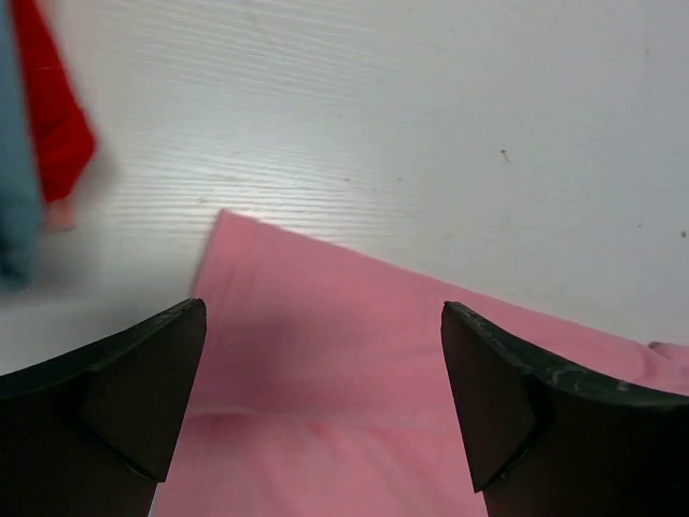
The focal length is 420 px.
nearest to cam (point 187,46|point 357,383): point 187,46
